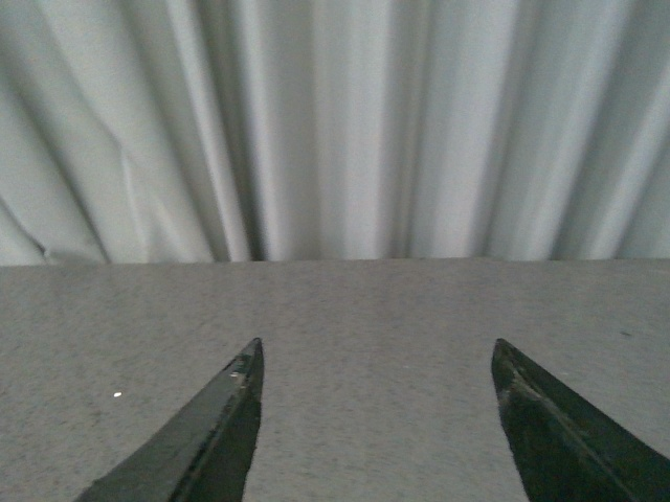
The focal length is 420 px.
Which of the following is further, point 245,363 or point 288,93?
point 288,93

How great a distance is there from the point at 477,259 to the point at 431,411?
0.289 metres

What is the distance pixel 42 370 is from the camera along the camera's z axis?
0.444 metres

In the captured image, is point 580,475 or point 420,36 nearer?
point 580,475

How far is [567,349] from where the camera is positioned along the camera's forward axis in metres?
0.456

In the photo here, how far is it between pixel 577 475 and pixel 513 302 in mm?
494

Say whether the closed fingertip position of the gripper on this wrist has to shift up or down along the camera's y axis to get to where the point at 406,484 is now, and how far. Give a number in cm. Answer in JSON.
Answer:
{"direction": "down", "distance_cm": 16.3}

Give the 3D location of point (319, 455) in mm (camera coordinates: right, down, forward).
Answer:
(-13, 172, 358)

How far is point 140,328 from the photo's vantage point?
49.8cm

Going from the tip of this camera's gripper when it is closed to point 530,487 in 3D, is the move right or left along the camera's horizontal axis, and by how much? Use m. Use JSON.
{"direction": "right", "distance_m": 0.032}

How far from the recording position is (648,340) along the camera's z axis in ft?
1.528

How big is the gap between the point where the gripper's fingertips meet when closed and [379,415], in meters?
0.319

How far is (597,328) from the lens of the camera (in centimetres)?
48.4

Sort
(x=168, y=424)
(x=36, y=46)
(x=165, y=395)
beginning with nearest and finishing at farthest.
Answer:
(x=168, y=424) < (x=165, y=395) < (x=36, y=46)

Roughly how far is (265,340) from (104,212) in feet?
1.008

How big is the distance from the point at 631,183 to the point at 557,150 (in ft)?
0.380

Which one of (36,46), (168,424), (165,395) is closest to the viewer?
(168,424)

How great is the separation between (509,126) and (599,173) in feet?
0.484

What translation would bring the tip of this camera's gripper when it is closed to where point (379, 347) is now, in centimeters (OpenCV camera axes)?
(4.1, 8.0, 36.5)

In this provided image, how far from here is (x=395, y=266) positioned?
605 millimetres

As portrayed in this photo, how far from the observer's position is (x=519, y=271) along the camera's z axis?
58.8 centimetres

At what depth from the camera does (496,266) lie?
0.600 metres

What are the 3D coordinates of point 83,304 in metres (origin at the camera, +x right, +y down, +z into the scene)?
(-0.328, 0.064, 0.538)

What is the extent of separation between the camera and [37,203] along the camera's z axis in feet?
1.743

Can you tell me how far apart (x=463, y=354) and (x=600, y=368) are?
0.460ft

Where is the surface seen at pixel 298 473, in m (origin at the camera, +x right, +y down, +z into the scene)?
(-0.030, 0.181, 0.345)

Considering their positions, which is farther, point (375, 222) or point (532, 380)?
point (375, 222)
